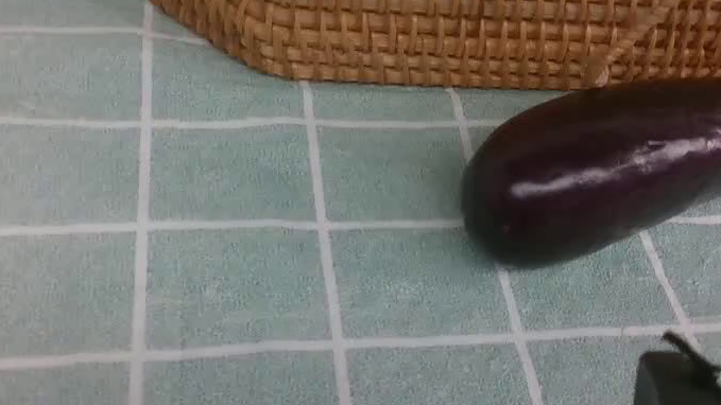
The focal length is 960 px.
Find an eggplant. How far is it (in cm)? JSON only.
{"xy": [642, 162], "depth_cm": 25.9}
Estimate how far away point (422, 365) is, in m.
0.239
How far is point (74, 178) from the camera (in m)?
0.262
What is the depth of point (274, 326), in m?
0.239
